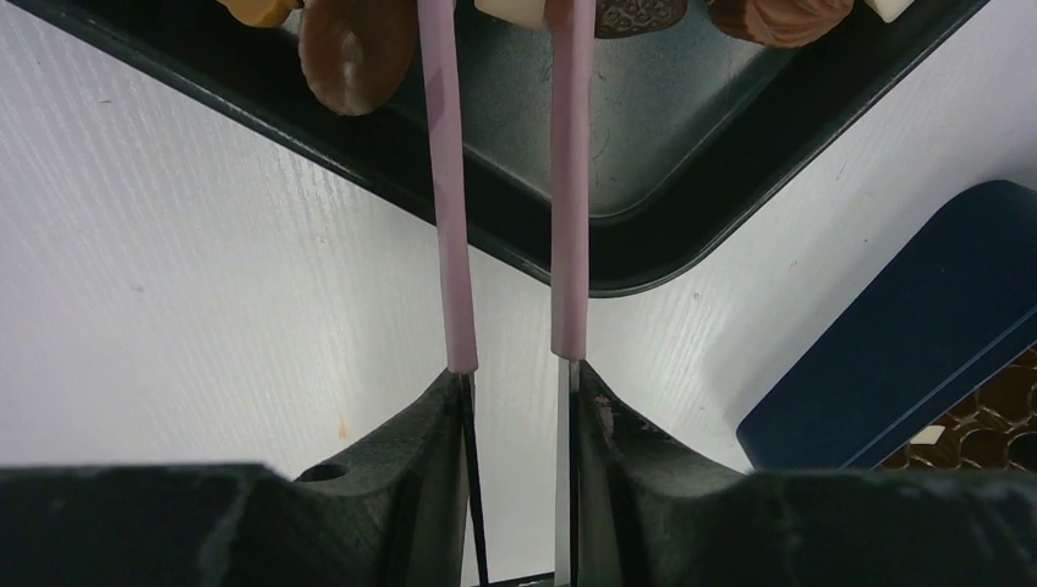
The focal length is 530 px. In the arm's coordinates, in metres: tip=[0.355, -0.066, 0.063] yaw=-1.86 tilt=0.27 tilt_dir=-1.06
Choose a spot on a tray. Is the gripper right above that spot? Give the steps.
Tray: pixel (722, 110)
Spot straight below the gripper: (492, 256)
Error right in the picture ≈ 0.076 m
Error up in the picture ≈ 0.048 m
Picture right, in the arm's axes = (cos(yaw), sin(yaw)) = (cos(-1.86), sin(-1.86)) = (-0.285, -0.958)
Picture up, in the arm's axes = (-sin(yaw), cos(yaw)) = (0.958, -0.285)
Move = error right × picture right + error up × picture up = 0.076 × (-0.285, -0.958) + 0.048 × (0.958, -0.285) = (0.024, -0.086) m
New position = tip + move = (0.355, -0.066) + (0.024, -0.086) = (0.379, -0.152) m
Distance to move = √(0.024² + (-0.086)²) = 0.089 m
Lined up (within 0.02 m)? 0.089 ≥ 0.02, so no
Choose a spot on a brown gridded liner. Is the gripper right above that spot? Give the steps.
Brown gridded liner: pixel (974, 445)
Spot straight below the gripper: (492, 256)
Error right in the picture ≈ 0.267 m
Error up in the picture ≈ -0.149 m
Picture right, in the arm's axes = (cos(yaw), sin(yaw)) = (cos(-1.86), sin(-1.86)) = (-0.285, -0.958)
Picture up, in the arm's axes = (-sin(yaw), cos(yaw)) = (0.958, -0.285)
Move = error right × picture right + error up × picture up = 0.267 × (-0.285, -0.958) + (-0.149) × (0.958, -0.285) = (-0.219, -0.213) m
New position = tip + move = (0.355, -0.066) + (-0.219, -0.213) = (0.136, -0.279) m
Distance to move = √((-0.219)² + (-0.213)²) = 0.305 m
Lined up (within 0.02 m)? 0.305 ≥ 0.02, so no
